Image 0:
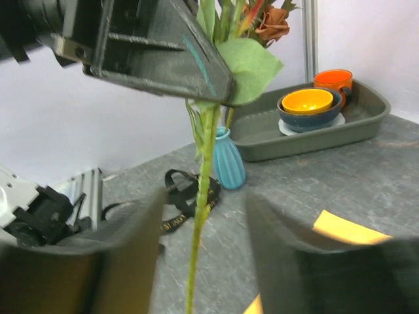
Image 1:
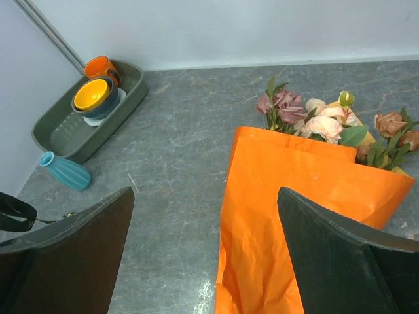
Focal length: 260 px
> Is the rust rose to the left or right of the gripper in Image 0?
Right.
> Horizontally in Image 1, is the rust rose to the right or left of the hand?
Right.
